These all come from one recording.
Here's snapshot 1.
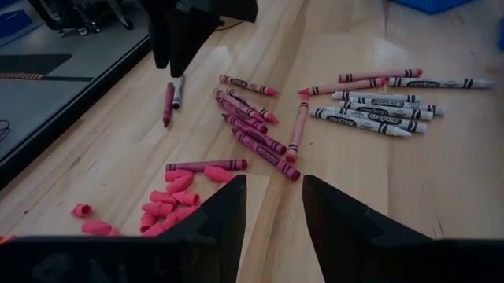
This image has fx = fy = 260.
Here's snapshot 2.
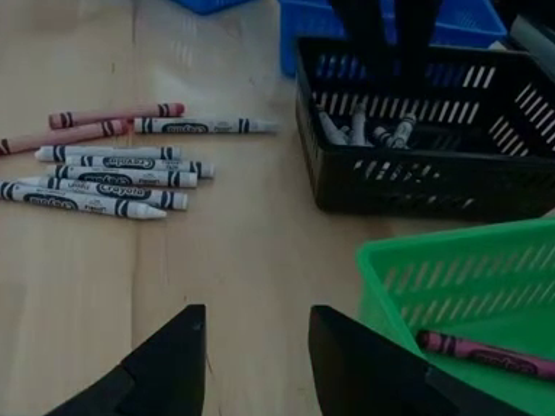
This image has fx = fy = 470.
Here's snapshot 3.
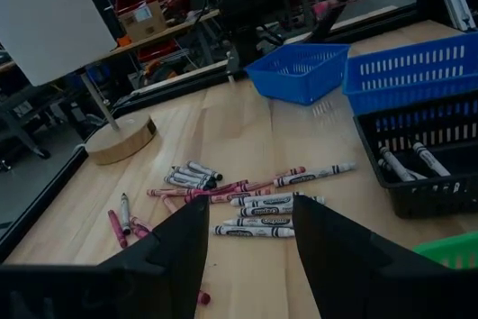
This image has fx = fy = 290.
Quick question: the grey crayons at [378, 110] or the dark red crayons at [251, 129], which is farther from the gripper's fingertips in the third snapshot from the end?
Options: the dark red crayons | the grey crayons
the grey crayons
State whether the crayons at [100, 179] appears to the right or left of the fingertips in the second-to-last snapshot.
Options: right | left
left
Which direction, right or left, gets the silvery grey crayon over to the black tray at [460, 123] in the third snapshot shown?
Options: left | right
right
